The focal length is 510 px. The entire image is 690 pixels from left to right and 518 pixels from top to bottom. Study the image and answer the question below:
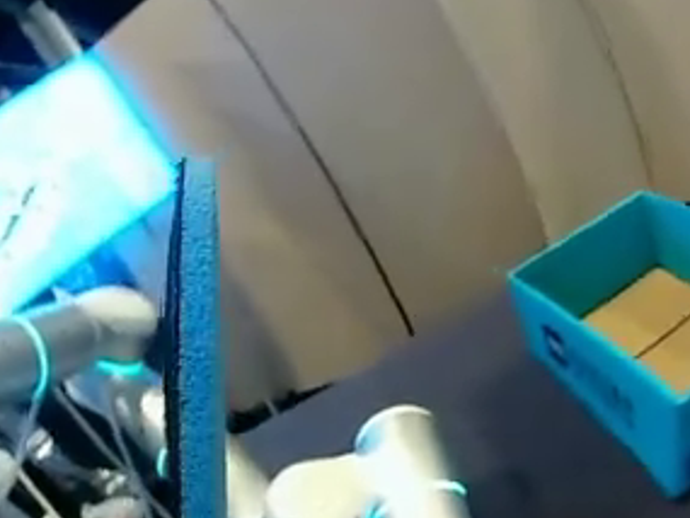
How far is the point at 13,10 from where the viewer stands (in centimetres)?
337.9

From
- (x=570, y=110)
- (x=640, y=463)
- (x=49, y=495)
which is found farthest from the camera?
(x=49, y=495)

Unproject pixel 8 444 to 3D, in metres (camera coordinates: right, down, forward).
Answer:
(-1.721, 0.915, 2.084)

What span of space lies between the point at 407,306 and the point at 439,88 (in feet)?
2.84

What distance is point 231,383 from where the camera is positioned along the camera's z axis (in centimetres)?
230.5

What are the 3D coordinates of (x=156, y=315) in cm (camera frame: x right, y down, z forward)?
(-25.8, 7.5, 66.4)

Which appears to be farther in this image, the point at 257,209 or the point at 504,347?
the point at 257,209

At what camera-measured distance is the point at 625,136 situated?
2.02 m

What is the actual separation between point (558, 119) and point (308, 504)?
1834 millimetres

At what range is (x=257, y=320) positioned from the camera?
216.7cm

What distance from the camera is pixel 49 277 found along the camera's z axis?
1.58m

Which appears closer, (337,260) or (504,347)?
(504,347)

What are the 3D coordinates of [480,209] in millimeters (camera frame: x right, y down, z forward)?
(512, -199, 1874)

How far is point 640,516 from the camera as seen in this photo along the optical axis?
432mm

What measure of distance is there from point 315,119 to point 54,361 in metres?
1.49

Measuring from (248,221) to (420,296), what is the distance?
74.0 cm

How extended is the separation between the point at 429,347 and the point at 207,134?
4.350 ft

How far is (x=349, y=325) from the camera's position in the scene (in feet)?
7.00

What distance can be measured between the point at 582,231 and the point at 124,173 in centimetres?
151.8

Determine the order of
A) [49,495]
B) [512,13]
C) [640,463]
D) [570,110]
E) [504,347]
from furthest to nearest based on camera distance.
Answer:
[49,495] > [570,110] > [512,13] > [504,347] > [640,463]

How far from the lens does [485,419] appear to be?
687mm

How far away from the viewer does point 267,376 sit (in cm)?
227.8
